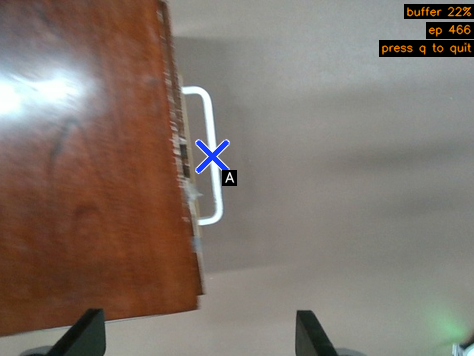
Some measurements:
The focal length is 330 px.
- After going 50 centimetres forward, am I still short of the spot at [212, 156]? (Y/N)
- N
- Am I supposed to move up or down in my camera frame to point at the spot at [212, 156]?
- Up
